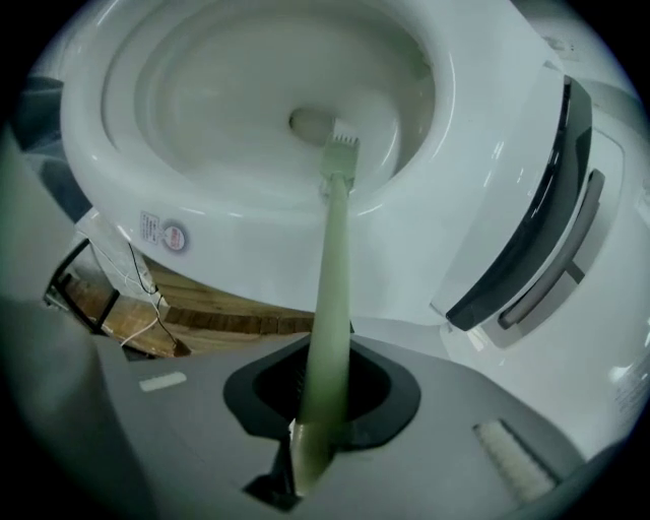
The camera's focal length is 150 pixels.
**Question:** Need to know the nearer one: the spot at pixel <262, 332> or the spot at pixel <263, 222>.
**Answer:** spot at pixel <263, 222>

**Question:** dist the spot at pixel <187, 256> to the spot at pixel <211, 216>? (in millimetres) No need to be exact. Number only.
**Answer:** 41

**Question:** How far from the spot at pixel <244, 245> is the spot at pixel <450, 239>? (in millimetres) No need to be exact. Number only.
**Answer:** 167

**Question:** Can you tell how far the spot at pixel <187, 256> is from the camera? (in millimetres) No need to be exact. Number only.
**Answer:** 98

**Question:** How much is the distance from the spot at pixel <262, 332> to the spot at pixel <263, 222>? (in millimetres) No need to be exact. Number only.
**Answer:** 720

